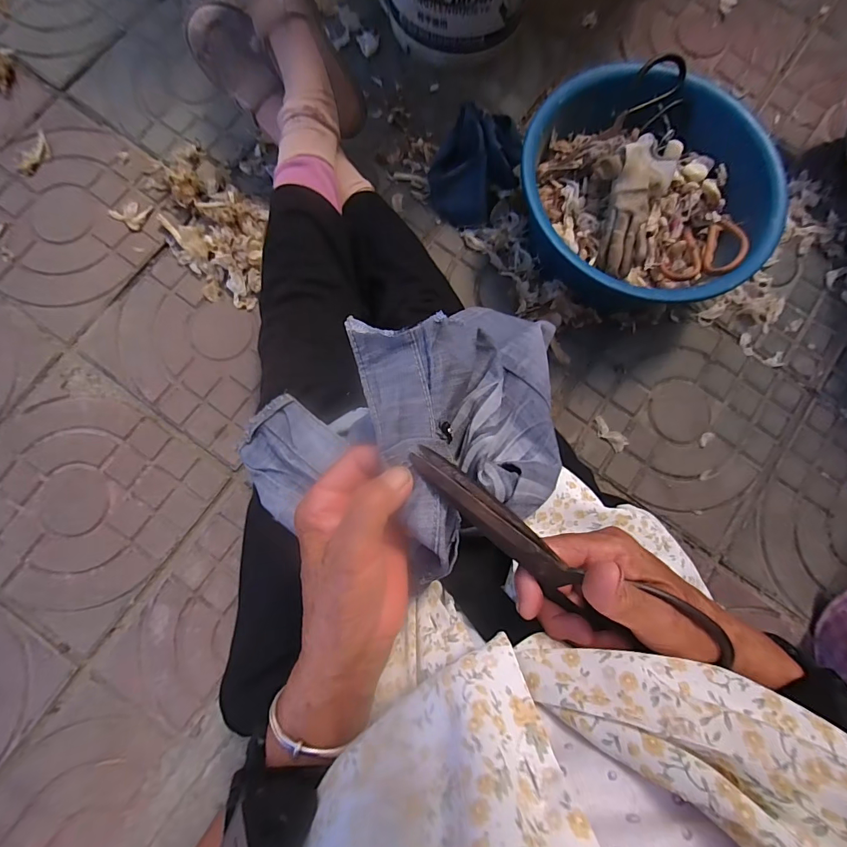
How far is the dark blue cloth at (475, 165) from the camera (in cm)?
61.7
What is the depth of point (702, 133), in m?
0.517
